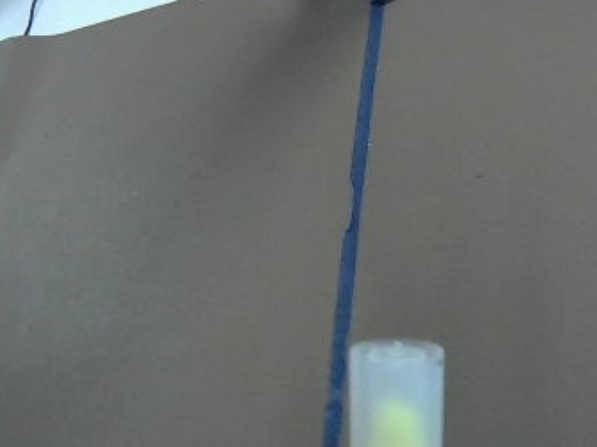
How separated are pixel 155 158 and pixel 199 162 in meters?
0.041

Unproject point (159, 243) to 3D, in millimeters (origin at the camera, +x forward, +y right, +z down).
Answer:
(537, -91, 13)

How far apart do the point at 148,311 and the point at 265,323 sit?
88mm

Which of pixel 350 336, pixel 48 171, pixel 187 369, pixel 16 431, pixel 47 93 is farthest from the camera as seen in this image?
pixel 47 93

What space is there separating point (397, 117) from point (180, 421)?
0.722 feet

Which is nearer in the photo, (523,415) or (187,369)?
(523,415)

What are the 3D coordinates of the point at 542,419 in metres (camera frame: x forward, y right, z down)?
(0.367, 0.111, 0.089)

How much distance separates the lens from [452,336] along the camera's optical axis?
409mm

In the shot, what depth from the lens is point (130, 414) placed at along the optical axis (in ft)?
1.560

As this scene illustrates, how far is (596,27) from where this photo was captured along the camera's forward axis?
469 millimetres

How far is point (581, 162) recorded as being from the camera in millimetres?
427

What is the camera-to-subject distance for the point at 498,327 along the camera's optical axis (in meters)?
0.400

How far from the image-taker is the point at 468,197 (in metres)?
0.448

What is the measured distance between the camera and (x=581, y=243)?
40.3cm

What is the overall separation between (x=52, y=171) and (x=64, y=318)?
13.8 cm

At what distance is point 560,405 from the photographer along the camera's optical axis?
36.7cm

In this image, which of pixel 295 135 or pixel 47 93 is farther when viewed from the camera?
pixel 47 93

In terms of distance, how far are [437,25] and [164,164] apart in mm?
207

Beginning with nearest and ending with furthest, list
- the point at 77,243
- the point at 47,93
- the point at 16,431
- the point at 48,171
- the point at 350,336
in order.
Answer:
the point at 350,336
the point at 16,431
the point at 77,243
the point at 48,171
the point at 47,93

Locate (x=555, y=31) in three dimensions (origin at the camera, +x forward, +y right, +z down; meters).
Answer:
(0.480, 0.150, -0.112)

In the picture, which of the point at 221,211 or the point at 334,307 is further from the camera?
the point at 221,211

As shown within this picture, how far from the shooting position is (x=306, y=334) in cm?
44.9

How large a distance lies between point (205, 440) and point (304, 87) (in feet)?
0.792
